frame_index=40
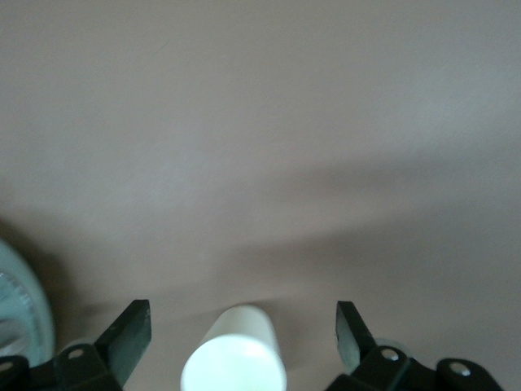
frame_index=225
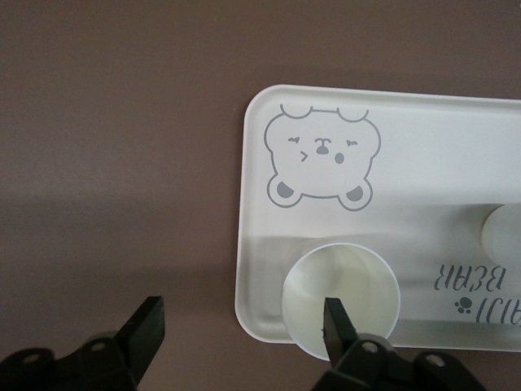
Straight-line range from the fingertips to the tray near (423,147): 0.222 metres.
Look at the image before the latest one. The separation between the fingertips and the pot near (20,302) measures 0.221 metres.
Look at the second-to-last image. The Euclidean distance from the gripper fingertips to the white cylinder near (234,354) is 0.086 metres.
